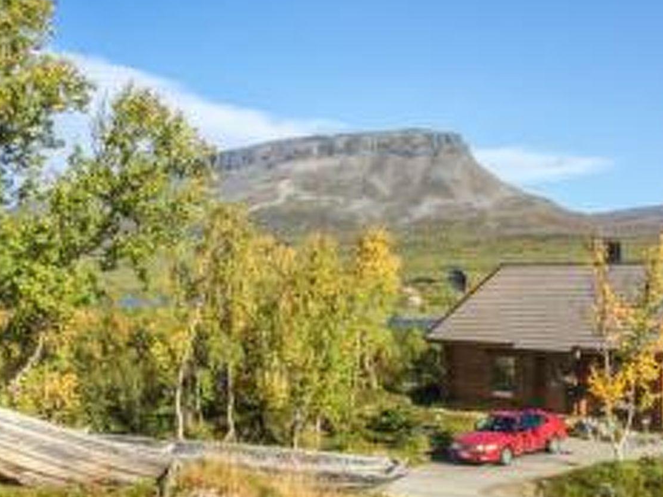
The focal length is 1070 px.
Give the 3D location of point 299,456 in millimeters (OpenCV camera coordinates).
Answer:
(-789, 5142, 26305)

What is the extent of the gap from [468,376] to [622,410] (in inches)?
312

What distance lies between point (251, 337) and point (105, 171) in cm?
1246

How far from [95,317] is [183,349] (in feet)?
17.4

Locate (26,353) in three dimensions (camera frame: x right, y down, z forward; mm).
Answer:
(-7558, 2603, 26696)

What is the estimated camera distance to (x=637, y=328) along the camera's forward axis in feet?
117

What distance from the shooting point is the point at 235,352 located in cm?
3627

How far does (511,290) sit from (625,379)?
610 inches

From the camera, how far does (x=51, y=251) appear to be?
24.2 metres

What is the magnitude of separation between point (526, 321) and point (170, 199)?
25.1 m

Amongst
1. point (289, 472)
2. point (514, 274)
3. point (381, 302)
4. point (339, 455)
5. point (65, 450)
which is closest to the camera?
point (65, 450)

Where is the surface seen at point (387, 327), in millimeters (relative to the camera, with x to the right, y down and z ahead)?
(3021, 4249, 57328)

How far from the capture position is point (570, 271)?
161 ft

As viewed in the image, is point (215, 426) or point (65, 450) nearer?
point (65, 450)

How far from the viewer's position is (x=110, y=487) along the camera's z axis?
1726 centimetres

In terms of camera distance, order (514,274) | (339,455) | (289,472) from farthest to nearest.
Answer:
(514,274) > (339,455) > (289,472)

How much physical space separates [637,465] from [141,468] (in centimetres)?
1825

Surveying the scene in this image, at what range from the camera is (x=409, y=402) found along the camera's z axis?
163ft

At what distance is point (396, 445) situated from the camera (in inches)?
1528

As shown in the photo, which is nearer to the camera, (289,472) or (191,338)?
(289,472)

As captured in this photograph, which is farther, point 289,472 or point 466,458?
point 466,458

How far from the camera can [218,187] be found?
2736cm

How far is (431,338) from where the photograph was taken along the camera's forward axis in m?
50.2
